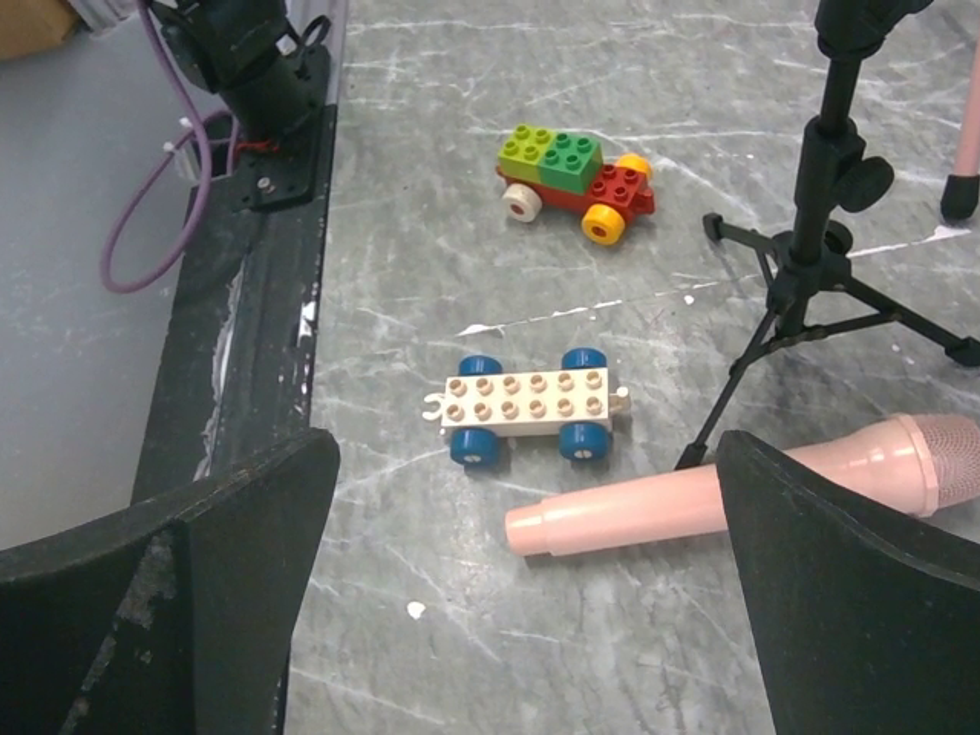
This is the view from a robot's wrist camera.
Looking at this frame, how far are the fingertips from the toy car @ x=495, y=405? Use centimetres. 23.2
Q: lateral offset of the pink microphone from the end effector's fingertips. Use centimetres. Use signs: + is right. +17.4
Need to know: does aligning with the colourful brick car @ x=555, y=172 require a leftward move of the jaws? No.
